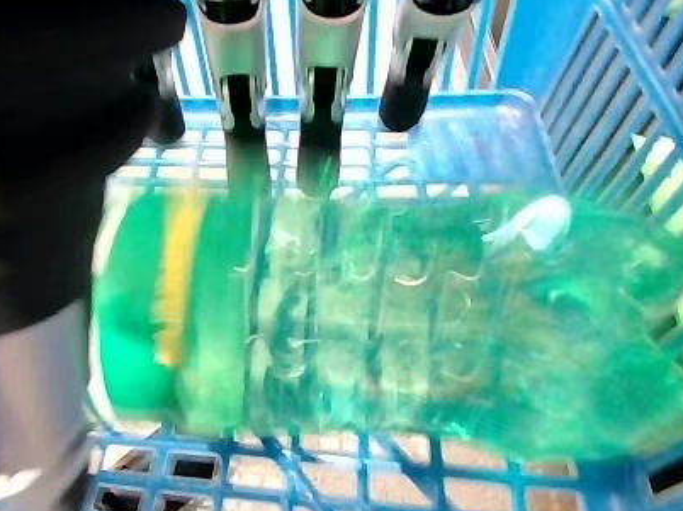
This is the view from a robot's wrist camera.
depth reading for point (479,53) (cm): 29.2
3D distance between point (417,72) and point (413,109) (cm): 1.1
viewer distance to point (413,109) (cm): 15.7
